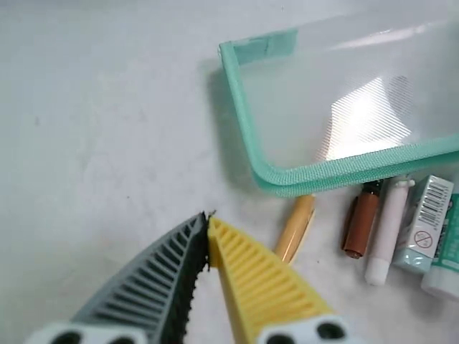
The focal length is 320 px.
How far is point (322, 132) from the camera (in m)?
0.244
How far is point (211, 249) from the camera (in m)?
0.128
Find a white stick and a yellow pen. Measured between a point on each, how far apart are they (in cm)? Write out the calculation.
White stick: pixel (387, 233), depth ≈ 19.8 cm
Yellow pen: pixel (295, 228), depth ≈ 20.6 cm
Difference across the image ≈ 5.4 cm
Depth difference = 20.6 - 19.8 = 0.8 cm
Distance = sqrt(difference across the image^2 + depth difference^2) = sqrt(5.4^2 + 0.8^2) = 5.5 cm
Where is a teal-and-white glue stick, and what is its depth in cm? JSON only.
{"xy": [449, 249], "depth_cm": 18.3}
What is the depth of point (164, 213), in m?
0.226
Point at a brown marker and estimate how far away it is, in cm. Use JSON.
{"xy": [361, 222], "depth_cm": 20.1}
